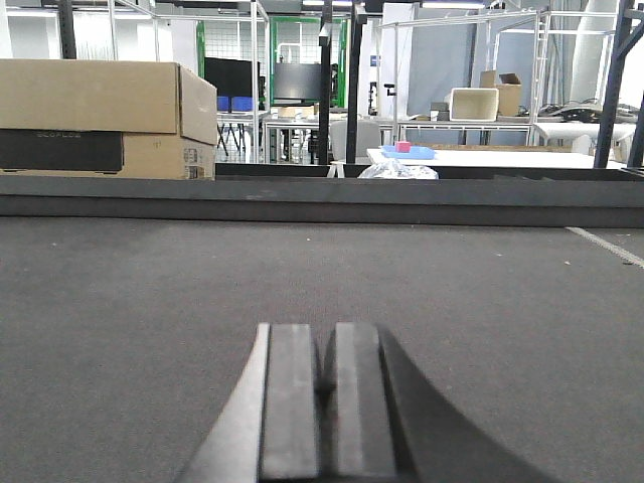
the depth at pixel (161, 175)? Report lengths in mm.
954 mm
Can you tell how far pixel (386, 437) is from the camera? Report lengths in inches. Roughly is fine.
3 in
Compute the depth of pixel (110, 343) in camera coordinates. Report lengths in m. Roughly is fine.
0.49 m
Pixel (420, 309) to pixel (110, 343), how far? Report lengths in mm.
328 mm
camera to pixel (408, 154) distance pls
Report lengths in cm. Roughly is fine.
219 cm
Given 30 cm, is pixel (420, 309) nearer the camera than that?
No
